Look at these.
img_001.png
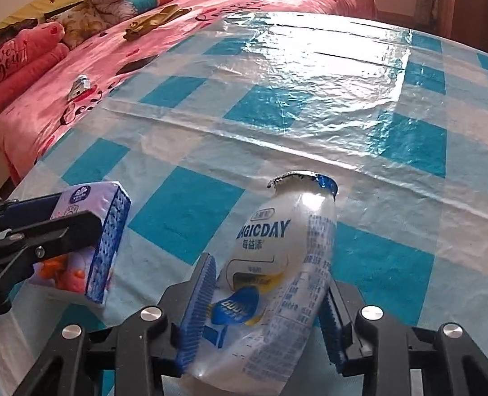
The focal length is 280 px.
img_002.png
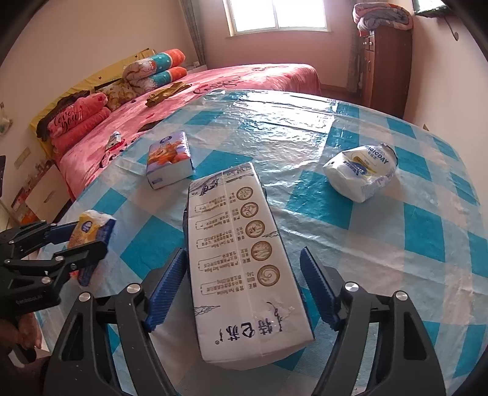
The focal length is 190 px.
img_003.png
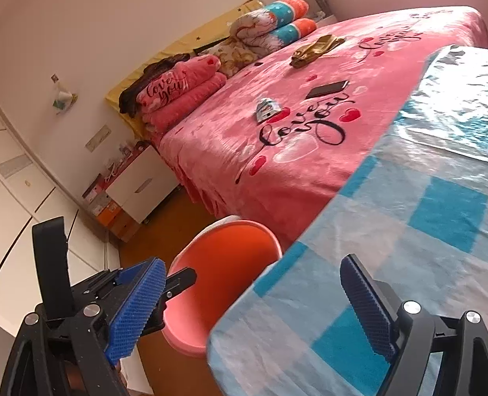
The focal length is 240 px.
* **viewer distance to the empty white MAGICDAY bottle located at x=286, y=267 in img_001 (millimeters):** 91
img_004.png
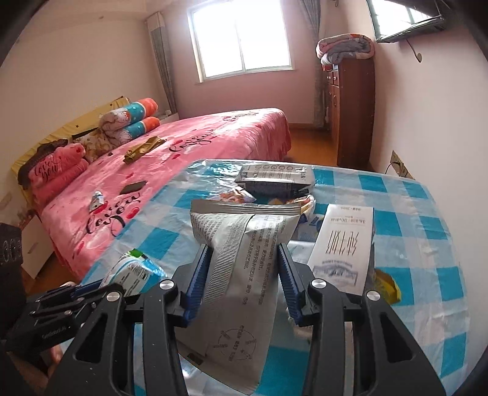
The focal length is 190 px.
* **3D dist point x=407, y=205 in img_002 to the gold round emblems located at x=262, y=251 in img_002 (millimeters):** 158
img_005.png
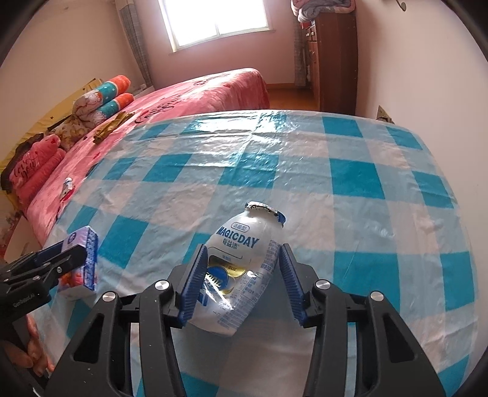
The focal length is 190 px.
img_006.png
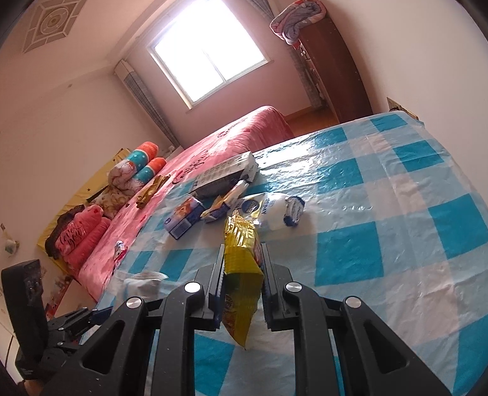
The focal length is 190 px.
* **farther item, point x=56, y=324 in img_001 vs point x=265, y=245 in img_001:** point x=56, y=324 in img_001
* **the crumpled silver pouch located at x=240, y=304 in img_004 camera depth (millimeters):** 94
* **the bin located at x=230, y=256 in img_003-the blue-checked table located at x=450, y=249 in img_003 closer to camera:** blue-checked table
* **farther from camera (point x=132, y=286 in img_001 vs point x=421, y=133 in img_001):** point x=421, y=133 in img_001
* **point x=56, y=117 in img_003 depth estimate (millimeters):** 1546
